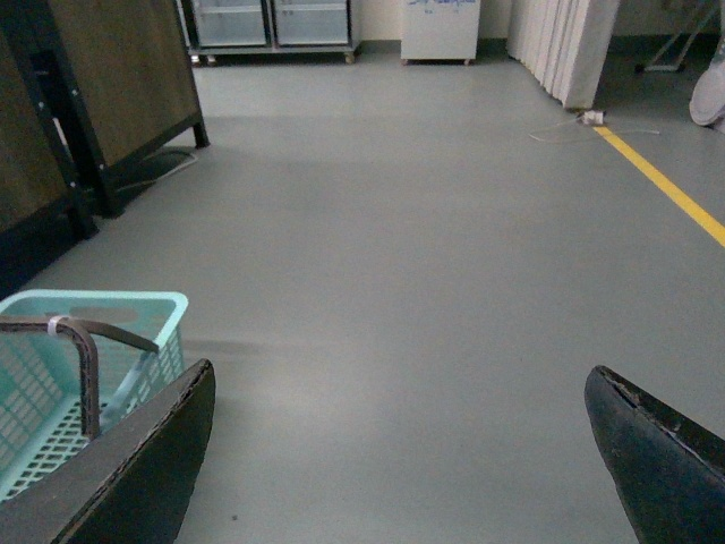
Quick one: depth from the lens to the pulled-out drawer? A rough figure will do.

The camera can't see the pulled-out drawer from here.

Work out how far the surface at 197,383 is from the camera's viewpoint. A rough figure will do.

9 cm

